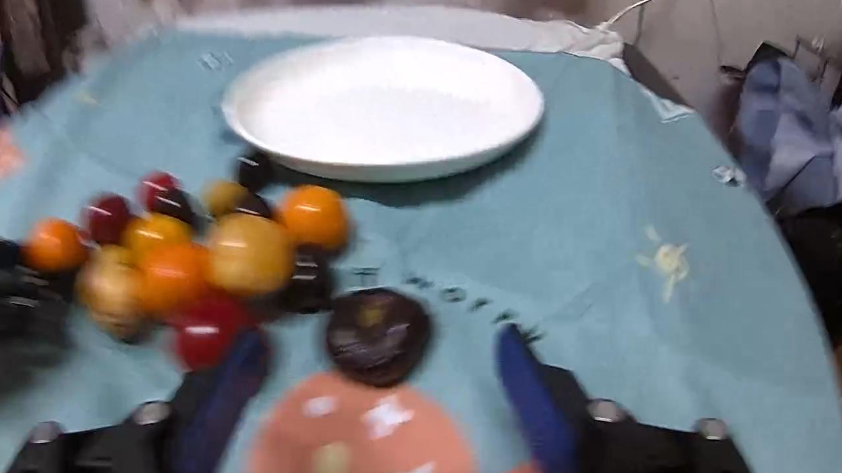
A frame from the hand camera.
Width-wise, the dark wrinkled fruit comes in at 0.043 metres.
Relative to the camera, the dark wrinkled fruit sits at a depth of 0.157 metres.
